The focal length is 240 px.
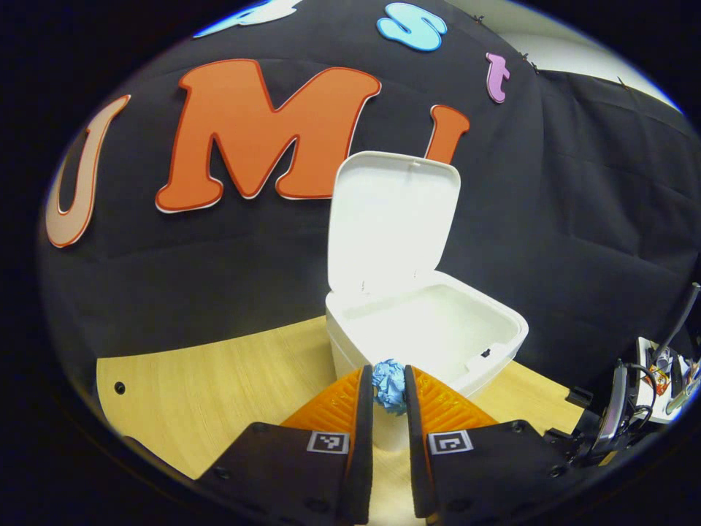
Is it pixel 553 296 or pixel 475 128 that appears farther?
pixel 553 296

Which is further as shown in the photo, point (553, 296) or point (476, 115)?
point (553, 296)

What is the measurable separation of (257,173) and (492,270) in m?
0.366

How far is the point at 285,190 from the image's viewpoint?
0.711ft

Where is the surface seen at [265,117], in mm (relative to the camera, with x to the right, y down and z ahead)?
(-85, -150, 166)

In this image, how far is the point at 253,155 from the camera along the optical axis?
0.182m

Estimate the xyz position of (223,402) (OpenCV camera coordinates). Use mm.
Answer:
(-163, 183, 202)

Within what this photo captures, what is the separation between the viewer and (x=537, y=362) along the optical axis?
1.330 ft

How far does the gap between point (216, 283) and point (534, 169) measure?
1.627 feet

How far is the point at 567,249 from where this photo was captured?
312 millimetres

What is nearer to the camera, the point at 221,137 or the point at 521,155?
the point at 221,137

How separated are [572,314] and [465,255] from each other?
368 millimetres

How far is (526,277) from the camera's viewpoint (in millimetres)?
346

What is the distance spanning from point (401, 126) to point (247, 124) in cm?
16.4

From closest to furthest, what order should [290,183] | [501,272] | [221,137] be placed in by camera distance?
1. [221,137]
2. [290,183]
3. [501,272]

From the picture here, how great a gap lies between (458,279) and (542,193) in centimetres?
22.6

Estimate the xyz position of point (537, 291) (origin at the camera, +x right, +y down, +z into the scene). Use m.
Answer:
(0.383, 0.066, 0.368)

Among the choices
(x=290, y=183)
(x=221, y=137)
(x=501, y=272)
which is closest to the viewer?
(x=221, y=137)

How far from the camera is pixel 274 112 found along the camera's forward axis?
0.167m

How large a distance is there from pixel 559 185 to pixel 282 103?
429 mm

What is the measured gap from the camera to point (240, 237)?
0.237m

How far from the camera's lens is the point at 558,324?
36.8 centimetres

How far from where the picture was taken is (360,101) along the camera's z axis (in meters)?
0.194
